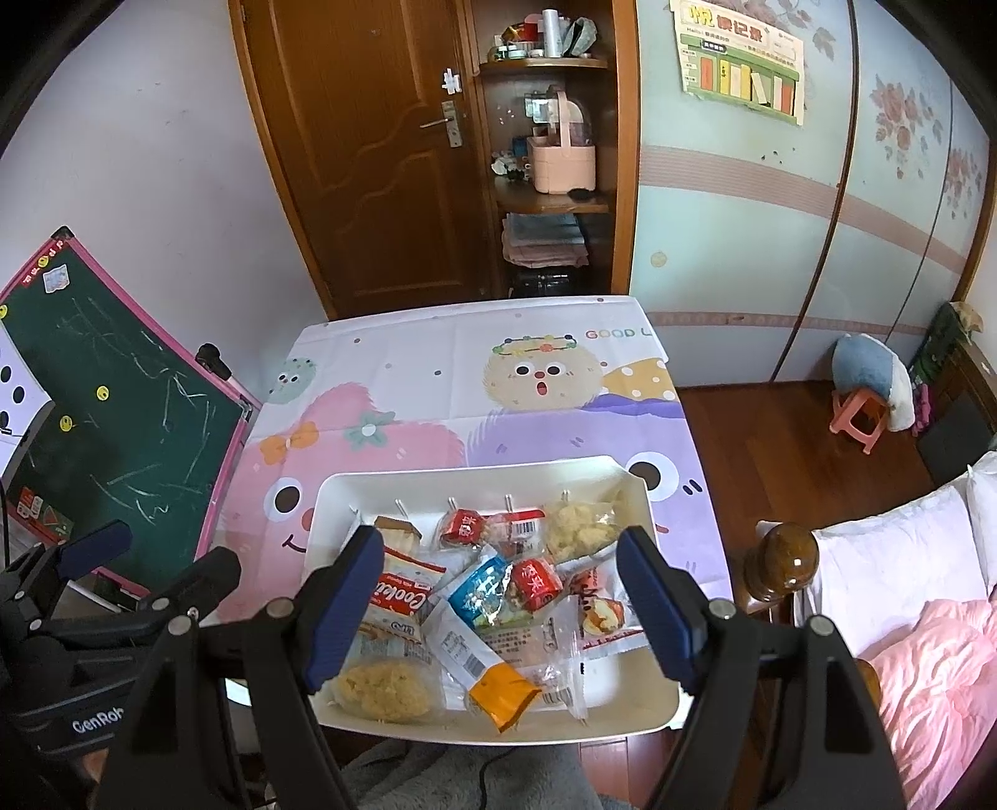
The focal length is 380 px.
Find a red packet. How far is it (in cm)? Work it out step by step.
Location: (536, 577)
Edges: (518, 591), (555, 571)
Span in the image = √((555 − 518)² + (591 − 571)²) = 42 px
Actual span ≈ 3.7 cm
Depth = focal length × actual span ÷ span in the image = 380 × 3.7 ÷ 42 = 33.5 cm
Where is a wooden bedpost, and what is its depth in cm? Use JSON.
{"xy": [782, 561], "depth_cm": 42.2}
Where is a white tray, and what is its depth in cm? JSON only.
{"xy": [474, 477], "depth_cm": 35.9}
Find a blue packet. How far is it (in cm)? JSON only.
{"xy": [486, 589], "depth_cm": 31.9}
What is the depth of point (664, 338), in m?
1.175
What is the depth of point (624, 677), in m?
0.287
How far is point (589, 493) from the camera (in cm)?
38.6
